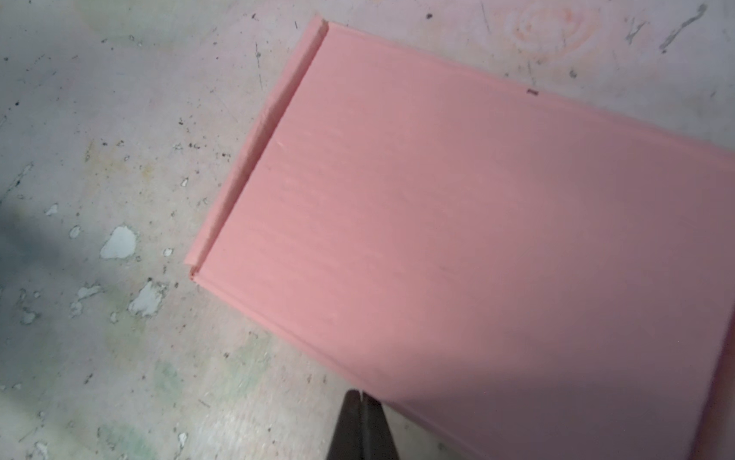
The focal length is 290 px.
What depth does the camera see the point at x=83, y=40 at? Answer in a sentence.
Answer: The camera sees the point at x=83, y=40 at a depth of 192 mm.
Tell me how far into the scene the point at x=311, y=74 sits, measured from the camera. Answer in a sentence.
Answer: In this image, the depth of the point at x=311, y=74 is roughly 113 mm.
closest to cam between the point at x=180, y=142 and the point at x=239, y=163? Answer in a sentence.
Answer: Comparing the point at x=180, y=142 with the point at x=239, y=163, the nearer to the camera is the point at x=239, y=163.
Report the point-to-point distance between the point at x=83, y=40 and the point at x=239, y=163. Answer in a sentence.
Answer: The direct distance between the point at x=83, y=40 and the point at x=239, y=163 works out to 192 mm.
